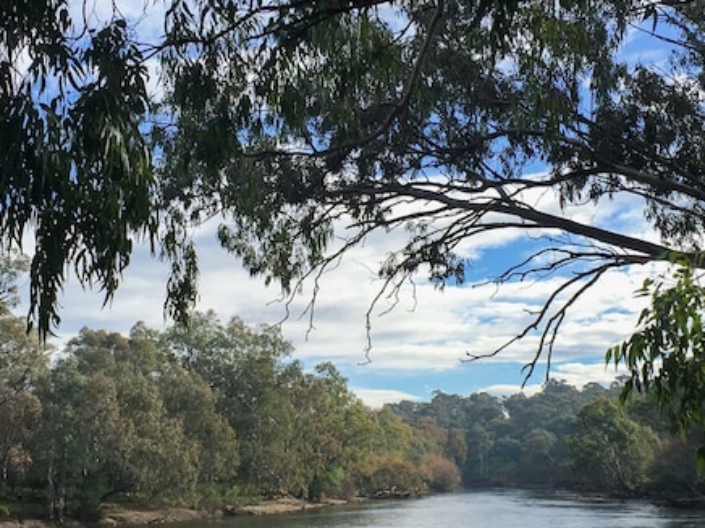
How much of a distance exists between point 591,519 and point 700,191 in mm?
30499

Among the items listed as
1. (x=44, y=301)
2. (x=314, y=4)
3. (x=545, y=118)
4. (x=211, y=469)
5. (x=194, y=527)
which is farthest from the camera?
(x=211, y=469)

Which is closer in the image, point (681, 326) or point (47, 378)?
point (681, 326)

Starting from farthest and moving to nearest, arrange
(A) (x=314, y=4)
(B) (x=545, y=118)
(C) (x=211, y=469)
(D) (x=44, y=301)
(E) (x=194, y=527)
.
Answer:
1. (C) (x=211, y=469)
2. (E) (x=194, y=527)
3. (B) (x=545, y=118)
4. (A) (x=314, y=4)
5. (D) (x=44, y=301)

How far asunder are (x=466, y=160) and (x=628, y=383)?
436cm

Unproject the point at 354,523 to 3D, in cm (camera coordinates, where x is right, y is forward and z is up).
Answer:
(9, 3725, -998)

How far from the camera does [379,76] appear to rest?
612 cm

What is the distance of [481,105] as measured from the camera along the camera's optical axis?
8.22 metres

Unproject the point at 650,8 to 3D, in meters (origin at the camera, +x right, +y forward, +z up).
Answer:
(2.26, 7.47, 1.93)

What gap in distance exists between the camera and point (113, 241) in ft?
12.0

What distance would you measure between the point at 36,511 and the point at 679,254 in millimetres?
36190

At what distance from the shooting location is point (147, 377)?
45436 mm

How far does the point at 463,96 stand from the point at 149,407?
1320 inches

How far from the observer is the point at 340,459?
195 ft

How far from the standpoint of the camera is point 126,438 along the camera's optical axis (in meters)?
37.3

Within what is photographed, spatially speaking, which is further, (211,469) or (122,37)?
(211,469)

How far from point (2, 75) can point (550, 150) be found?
5269 millimetres

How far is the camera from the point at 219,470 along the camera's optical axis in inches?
1765

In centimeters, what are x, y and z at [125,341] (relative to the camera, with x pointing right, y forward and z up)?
(-1065, 4548, -364)

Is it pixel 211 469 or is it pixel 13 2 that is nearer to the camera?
pixel 13 2

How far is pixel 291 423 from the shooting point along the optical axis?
52.0m

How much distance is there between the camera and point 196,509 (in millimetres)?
42581

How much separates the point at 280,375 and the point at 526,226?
151ft
